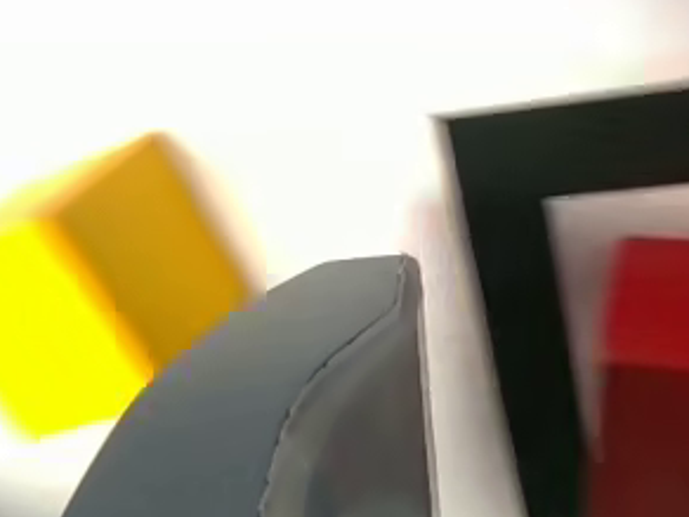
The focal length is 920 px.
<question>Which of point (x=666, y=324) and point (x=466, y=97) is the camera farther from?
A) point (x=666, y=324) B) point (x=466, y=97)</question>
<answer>B) point (x=466, y=97)</answer>
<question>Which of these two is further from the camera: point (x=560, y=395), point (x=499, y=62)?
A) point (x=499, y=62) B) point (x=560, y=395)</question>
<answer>B) point (x=560, y=395)</answer>
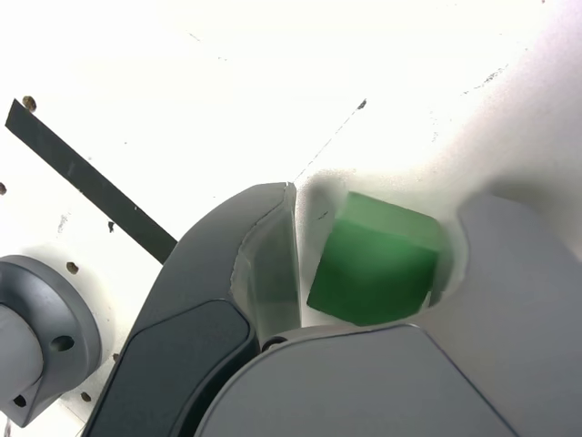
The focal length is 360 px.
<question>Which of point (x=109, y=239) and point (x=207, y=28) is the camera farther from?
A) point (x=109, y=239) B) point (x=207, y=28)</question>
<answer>A) point (x=109, y=239)</answer>
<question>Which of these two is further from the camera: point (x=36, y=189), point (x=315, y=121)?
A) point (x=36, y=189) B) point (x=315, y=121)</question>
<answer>A) point (x=36, y=189)</answer>
